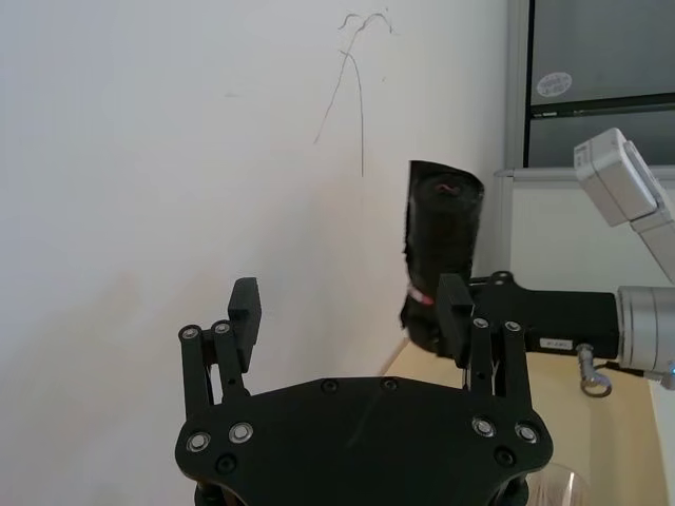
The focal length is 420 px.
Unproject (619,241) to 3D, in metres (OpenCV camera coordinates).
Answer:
(0.547, -0.024, 0.795)

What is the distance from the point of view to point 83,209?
18.8cm

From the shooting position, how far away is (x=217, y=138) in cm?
25.2

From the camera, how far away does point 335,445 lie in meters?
0.12

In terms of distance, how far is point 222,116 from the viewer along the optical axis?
252 mm

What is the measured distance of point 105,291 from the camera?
0.20 metres

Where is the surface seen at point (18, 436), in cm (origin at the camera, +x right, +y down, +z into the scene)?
(-13.2, 7.6, 17.1)

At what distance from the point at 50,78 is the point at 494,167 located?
0.93 m

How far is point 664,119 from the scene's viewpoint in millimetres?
969

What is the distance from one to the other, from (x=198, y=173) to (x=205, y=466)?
0.565ft

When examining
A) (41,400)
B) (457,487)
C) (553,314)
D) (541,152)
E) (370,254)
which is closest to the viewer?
(457,487)

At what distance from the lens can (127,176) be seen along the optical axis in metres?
0.20

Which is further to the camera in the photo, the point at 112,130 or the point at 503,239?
the point at 503,239

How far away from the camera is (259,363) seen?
12.24 inches

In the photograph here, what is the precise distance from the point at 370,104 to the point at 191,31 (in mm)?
223

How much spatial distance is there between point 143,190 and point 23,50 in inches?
2.91

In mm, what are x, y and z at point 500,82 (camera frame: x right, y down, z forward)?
(368, -386, 927)

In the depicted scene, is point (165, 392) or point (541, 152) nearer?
point (165, 392)

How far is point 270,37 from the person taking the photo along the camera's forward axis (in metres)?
0.28

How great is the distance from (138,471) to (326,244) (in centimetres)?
22.7

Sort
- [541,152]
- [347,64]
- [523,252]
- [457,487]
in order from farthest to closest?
[541,152] → [523,252] → [347,64] → [457,487]

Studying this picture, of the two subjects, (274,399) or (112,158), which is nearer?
(274,399)

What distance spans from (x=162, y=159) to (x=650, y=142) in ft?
3.84
